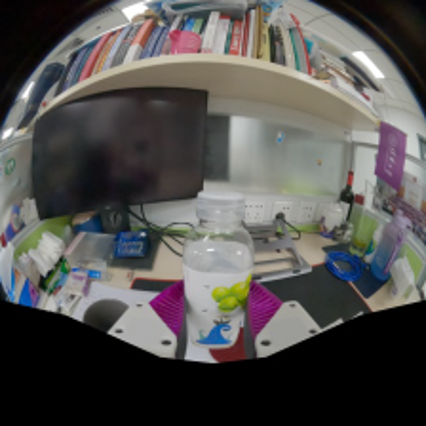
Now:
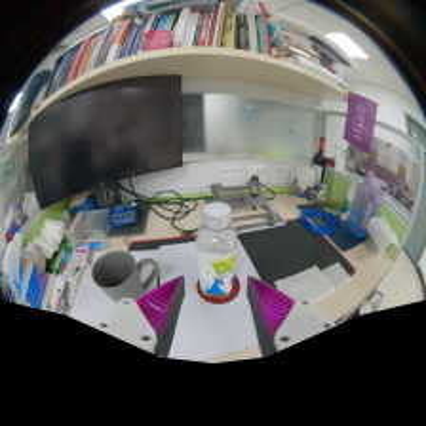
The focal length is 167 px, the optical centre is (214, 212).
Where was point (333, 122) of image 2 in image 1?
[362, 155]
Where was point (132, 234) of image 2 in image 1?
[137, 269]
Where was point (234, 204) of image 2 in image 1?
[257, 244]
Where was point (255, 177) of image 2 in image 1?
[281, 215]
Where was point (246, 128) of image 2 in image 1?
[274, 158]
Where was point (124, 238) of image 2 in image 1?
[128, 272]
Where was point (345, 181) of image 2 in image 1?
[372, 220]
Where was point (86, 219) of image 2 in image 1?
[88, 241]
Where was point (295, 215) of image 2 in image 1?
[321, 260]
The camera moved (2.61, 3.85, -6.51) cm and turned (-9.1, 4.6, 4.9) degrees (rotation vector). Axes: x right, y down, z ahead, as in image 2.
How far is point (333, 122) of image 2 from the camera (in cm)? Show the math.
Same point in image 1: (362, 155)
Lens distortion: too large to triangulate
Depth ≈ 49.3 cm
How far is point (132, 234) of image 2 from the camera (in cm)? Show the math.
Same point in image 1: (137, 269)
Lens distortion: too large to triangulate
Depth ≈ 45.2 cm
